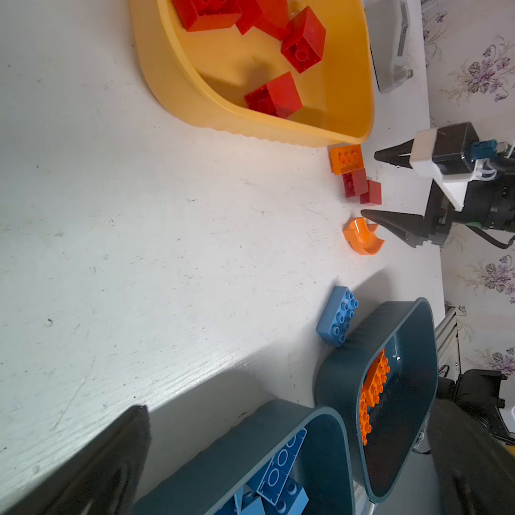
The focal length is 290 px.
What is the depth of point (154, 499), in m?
0.194
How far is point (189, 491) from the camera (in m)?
0.191
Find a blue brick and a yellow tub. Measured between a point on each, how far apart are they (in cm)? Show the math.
Blue brick: at (339, 312), depth ≈ 35.3 cm
Yellow tub: at (207, 102), depth ≈ 18.2 cm
Difference across the image ≈ 19.0 cm
Depth difference = 35.3 − 18.2 = 17.1 cm
Total distance = √(difference across the image² + depth difference²) = √(19.0² + 17.1²) = 25.6 cm
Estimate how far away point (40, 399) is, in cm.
16.6
